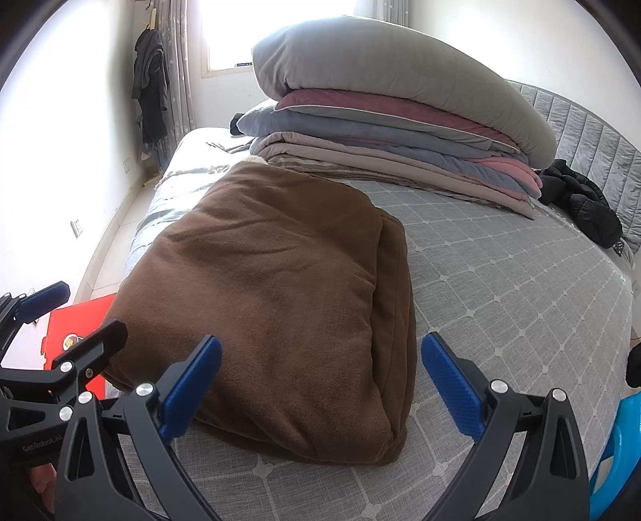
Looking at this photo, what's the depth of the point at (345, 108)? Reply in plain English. The distance from the camera to the point at (345, 108) is 53.2 centimetres.
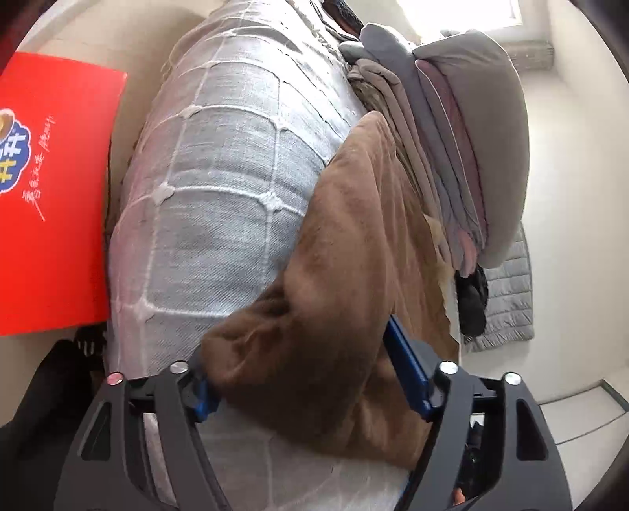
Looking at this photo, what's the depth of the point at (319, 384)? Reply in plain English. The distance from the camera to the point at (319, 384) is 8.9 centimetres.
